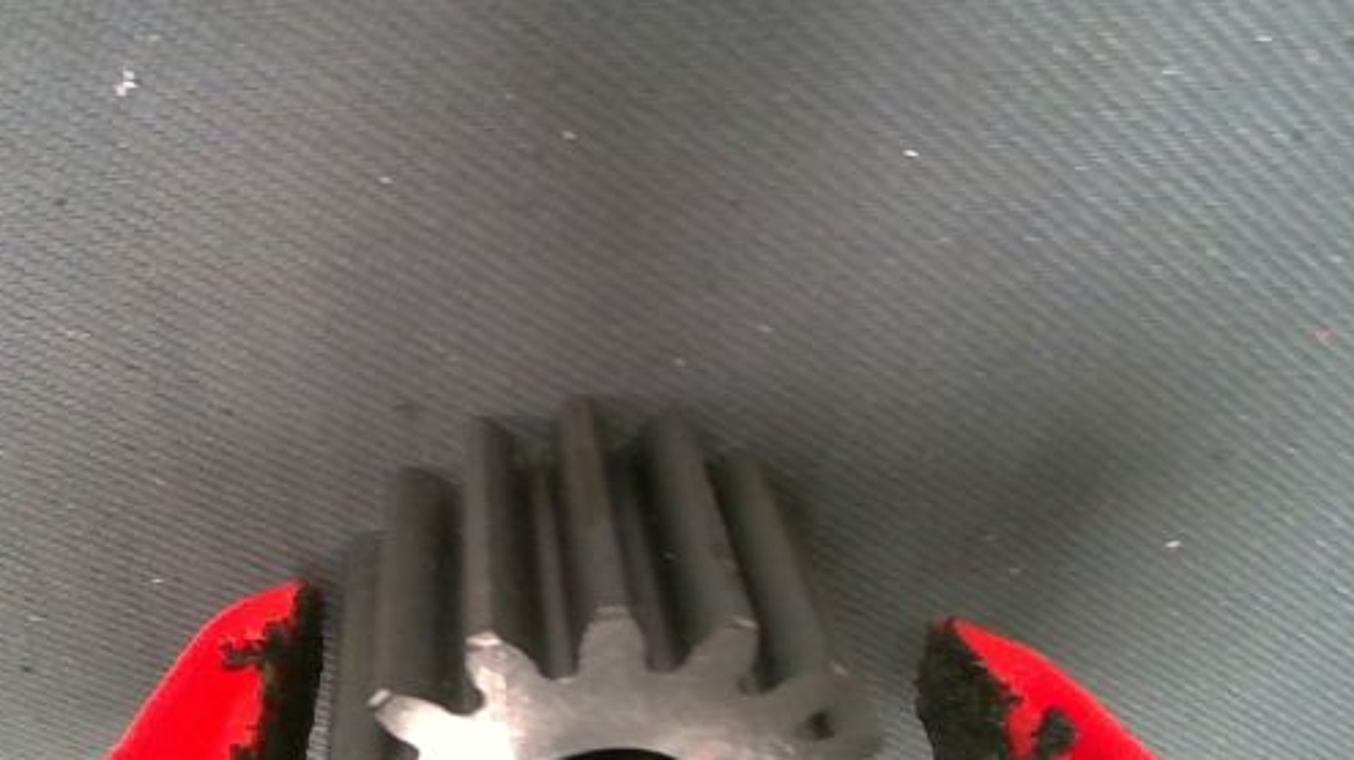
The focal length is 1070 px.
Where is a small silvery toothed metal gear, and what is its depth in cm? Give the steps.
Location: (600, 728)
Opposite edges: (337, 670), (859, 694)
Apparent size = √((859 − 337)² + (694 − 670)²) = 523 px
Real size ≈ 3.9 cm
Depth = focal length × real size / apparent size = 1070 × 3.9 / 523 = 8.0 cm
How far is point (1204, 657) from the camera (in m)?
0.11
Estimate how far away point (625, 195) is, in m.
0.08
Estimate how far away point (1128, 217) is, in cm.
8.1
